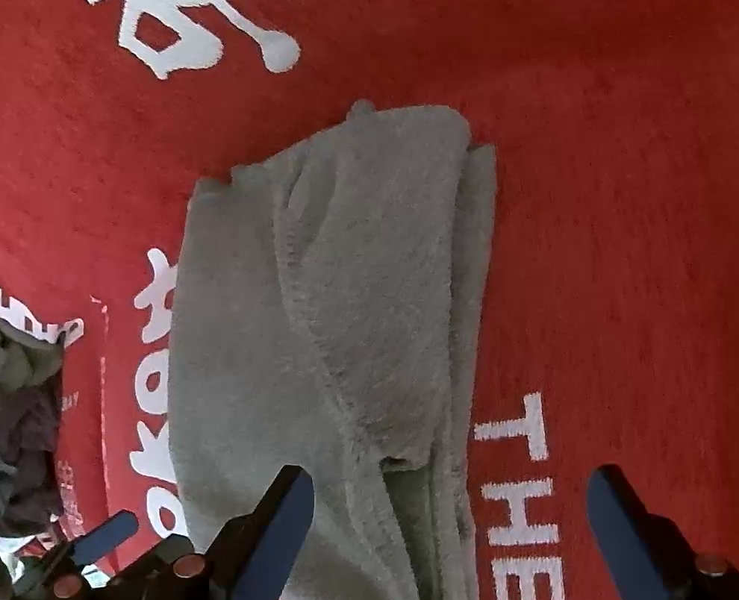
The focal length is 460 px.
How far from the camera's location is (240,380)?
0.790ft

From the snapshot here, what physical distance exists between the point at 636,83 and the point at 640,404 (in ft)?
0.540

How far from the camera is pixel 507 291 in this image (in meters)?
0.207

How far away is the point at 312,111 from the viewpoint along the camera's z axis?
287 millimetres

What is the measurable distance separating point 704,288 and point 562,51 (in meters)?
0.149

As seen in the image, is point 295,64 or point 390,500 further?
point 295,64

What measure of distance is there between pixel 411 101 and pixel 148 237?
31.7 cm

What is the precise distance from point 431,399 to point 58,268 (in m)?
0.553

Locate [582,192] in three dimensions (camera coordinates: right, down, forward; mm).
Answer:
(99, -54, 199)

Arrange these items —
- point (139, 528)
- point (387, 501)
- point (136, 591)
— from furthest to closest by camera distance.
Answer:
point (139, 528)
point (387, 501)
point (136, 591)

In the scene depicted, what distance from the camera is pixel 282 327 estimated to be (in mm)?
223

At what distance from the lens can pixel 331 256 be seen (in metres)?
0.206

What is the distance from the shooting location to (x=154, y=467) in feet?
1.390

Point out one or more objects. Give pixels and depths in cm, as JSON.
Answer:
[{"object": "garment", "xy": [340, 353], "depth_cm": 19.0}]

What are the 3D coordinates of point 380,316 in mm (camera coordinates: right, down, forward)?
(4, 6, 182)

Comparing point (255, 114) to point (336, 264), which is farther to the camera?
point (255, 114)

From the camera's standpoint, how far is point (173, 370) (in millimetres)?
296

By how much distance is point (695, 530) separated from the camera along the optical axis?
0.462ft
